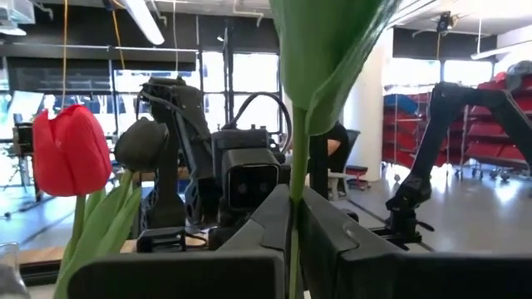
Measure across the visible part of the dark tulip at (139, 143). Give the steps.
Physical span ≈ 3.8 cm
Opposite edges: (120, 137), (161, 151)
Span in pixels = √((161 - 120)² + (151 - 137)²) = 43 px
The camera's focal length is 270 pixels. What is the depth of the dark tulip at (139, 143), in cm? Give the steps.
Depth = focal length × physical span / span in pixels = 270 × 3.8 / 43 = 23.9 cm
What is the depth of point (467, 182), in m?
4.047
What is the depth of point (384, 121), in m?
4.759
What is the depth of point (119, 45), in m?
3.885
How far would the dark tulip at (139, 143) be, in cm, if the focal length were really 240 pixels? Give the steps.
Depth = focal length × physical span / span in pixels = 240 × 3.8 / 43 = 21.2 cm
